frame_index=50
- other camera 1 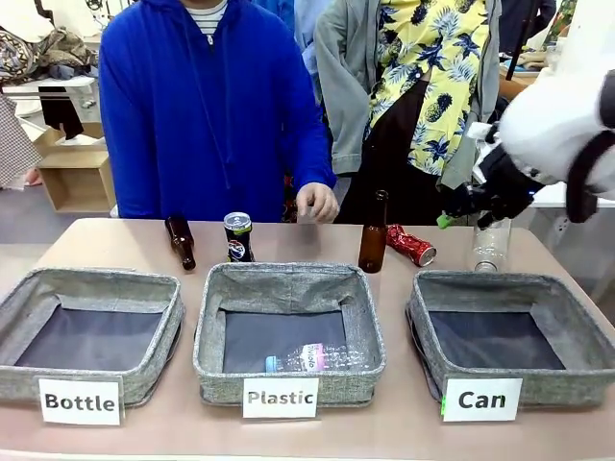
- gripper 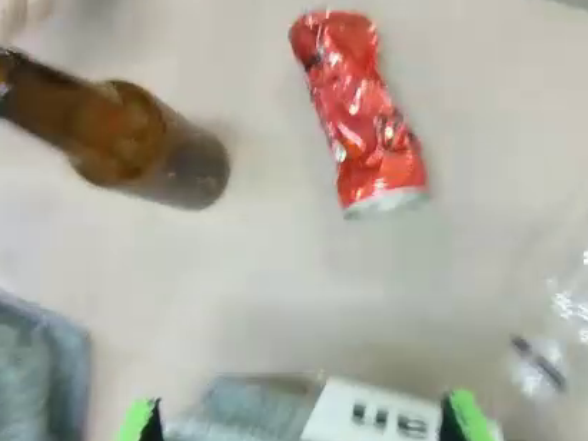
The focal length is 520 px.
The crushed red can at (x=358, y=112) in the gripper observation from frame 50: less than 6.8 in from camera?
Nope.

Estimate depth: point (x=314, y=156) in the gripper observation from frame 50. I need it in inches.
~12.9 in.

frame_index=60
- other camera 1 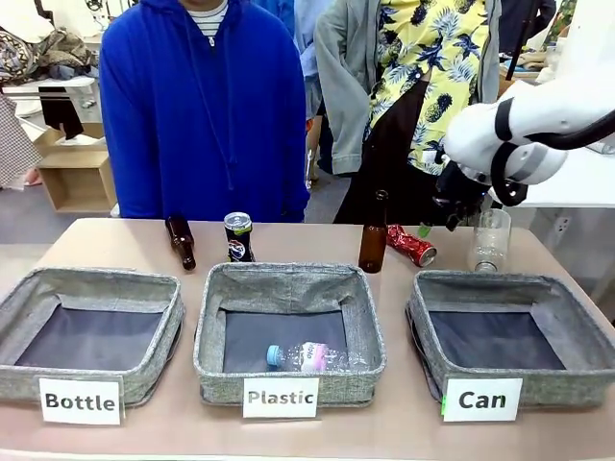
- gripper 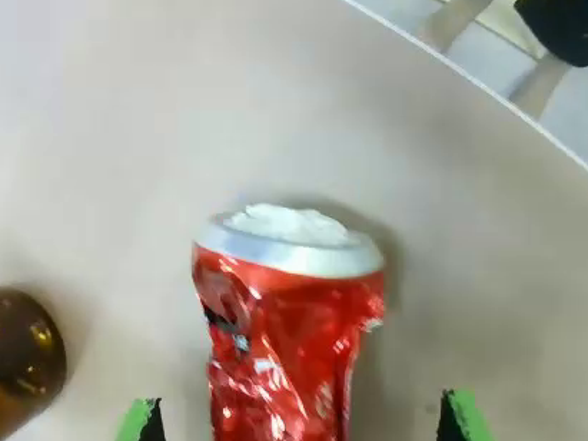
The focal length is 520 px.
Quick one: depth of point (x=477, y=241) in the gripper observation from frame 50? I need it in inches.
~11.9 in.

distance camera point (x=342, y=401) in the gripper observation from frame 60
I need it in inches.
~5.4 in.

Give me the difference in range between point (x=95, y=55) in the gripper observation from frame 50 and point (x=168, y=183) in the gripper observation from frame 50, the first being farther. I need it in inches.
~4.1 in.

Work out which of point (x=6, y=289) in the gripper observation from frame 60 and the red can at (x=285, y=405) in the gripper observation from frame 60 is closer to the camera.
The red can at (x=285, y=405) in the gripper observation from frame 60.

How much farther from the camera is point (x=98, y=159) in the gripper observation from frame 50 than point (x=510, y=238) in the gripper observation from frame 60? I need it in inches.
2.6 in.

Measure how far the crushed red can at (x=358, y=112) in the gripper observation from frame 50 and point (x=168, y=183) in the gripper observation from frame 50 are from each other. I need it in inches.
~4.4 in.

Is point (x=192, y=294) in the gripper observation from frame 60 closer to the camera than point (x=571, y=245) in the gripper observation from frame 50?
Yep.

